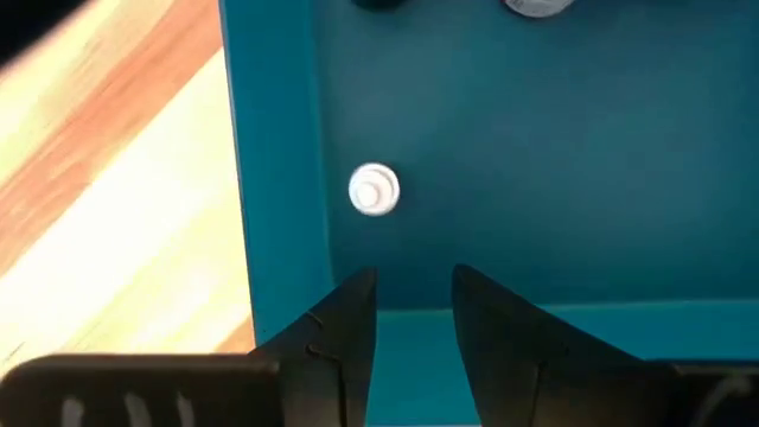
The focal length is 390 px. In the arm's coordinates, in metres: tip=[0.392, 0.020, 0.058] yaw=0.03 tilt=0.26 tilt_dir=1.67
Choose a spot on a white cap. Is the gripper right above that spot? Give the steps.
White cap: at (372, 185)
Going straight down, the gripper lands at: (408, 247)
Gap right in the picture ~ -0.013 m
Gap up in the picture ~ 0.028 m
Picture right, in the arm's axes = (cos(yaw), sin(yaw)) = (cos(0.03), sin(0.03)) = (1.000, 0.030)
Picture up, in the arm's axes = (-sin(yaw), cos(yaw)) = (-0.030, 1.000)
Move = gap right * picture right + gap up * picture up = -0.013 * (1.000, 0.030) + 0.028 * (-0.030, 1.000) = (-0.014, 0.028) m
Goal = tip + move = (0.392, 0.020) + (-0.014, 0.028) = (0.378, 0.048) m
Distance to move = sqrt((-0.014)**2 + 0.028**2) = 0.031 m
Lined up (within 0.02 m)? 0.031 >= 0.02, so no
